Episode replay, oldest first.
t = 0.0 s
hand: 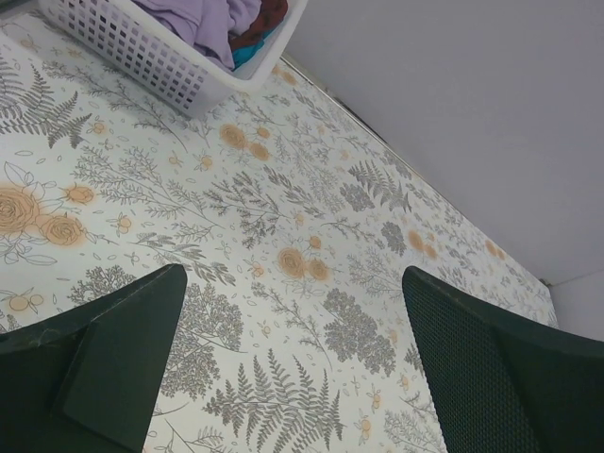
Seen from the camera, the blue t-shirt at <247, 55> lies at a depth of 0.468 m.
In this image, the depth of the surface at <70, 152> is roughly 0.342 m.
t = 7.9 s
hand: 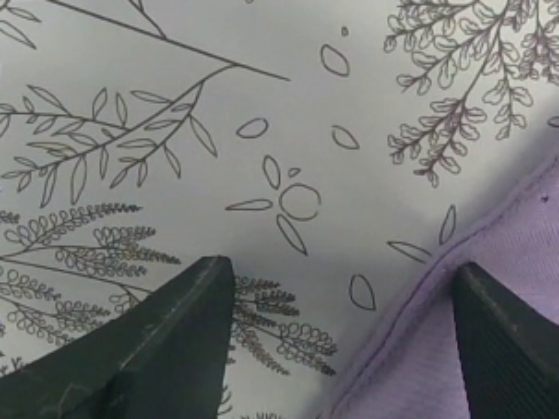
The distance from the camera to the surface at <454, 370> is 0.155 m.
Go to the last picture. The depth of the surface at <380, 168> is 0.144 m.
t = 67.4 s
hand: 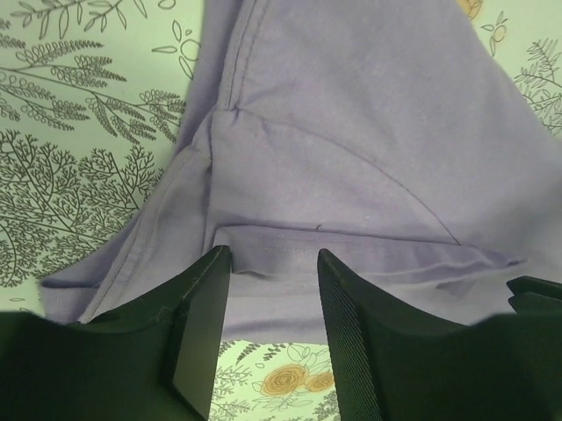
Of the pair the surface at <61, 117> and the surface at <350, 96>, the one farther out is the surface at <350, 96>.
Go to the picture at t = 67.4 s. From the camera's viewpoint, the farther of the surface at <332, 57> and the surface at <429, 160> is the surface at <429, 160>.
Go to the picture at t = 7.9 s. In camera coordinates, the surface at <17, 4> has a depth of 0.137 m.
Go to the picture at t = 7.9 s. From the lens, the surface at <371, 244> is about 0.150 m away.
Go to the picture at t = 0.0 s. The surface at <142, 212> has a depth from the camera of 0.359 m.
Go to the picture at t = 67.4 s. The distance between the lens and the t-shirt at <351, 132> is 0.169 m.
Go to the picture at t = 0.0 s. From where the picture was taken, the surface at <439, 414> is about 0.112 m away.
